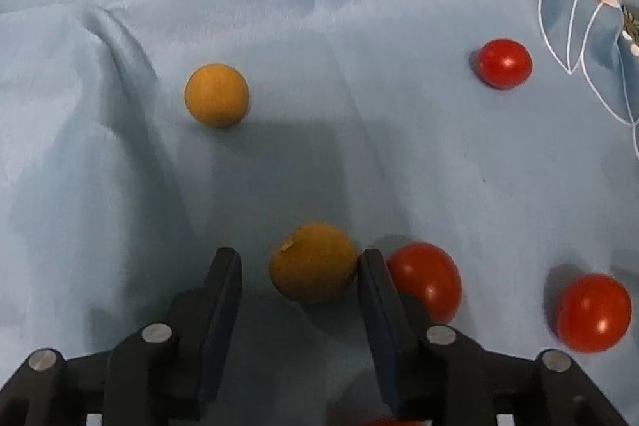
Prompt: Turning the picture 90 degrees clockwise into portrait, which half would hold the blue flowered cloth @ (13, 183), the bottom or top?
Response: top

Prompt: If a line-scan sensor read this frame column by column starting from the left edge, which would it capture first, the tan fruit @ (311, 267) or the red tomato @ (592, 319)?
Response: the tan fruit

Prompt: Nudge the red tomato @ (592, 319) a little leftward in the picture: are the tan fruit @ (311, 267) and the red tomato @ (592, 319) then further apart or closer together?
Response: closer together

